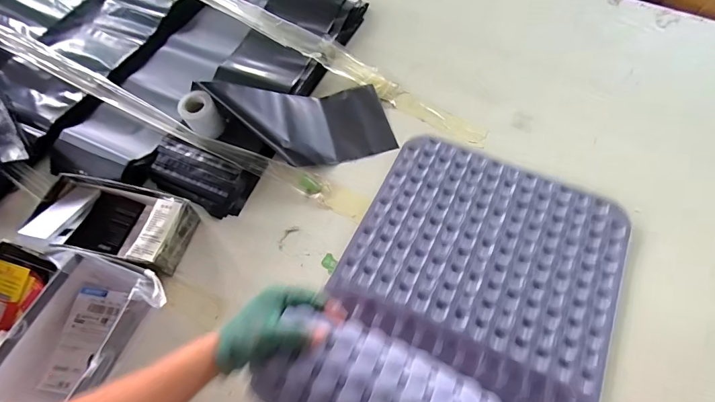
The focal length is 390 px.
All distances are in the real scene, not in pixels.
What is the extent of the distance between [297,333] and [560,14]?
0.80 metres

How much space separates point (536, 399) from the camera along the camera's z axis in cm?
44.9

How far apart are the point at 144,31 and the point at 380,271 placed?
0.62 m

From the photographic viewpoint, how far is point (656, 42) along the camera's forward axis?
731 mm

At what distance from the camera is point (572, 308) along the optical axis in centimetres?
51.6

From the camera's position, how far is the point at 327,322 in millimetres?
415

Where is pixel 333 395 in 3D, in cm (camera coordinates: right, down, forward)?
(-2.3, 18.8, 37.4)

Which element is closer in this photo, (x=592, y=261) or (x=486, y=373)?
(x=486, y=373)

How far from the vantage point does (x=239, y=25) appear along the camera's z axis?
0.74m

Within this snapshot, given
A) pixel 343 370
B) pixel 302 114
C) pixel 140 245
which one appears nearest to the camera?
pixel 343 370

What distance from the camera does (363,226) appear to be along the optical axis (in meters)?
0.58

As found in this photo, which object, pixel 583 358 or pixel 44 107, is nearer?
pixel 583 358

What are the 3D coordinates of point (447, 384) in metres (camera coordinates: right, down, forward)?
(0.092, 0.186, 0.393)

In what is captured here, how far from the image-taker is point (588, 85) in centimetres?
70.8

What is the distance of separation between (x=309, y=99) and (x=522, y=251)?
42.4 cm

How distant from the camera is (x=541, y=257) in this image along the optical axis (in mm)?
550

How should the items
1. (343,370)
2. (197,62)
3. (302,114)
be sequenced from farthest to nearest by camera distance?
(197,62), (302,114), (343,370)

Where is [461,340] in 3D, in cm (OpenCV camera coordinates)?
(12.6, 17.0, 47.2)

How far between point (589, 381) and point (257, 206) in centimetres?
50.8

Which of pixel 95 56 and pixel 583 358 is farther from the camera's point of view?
pixel 95 56

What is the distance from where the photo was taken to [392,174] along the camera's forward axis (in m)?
0.62

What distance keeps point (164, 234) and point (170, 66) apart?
0.35 metres

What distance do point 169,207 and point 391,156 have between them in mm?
344
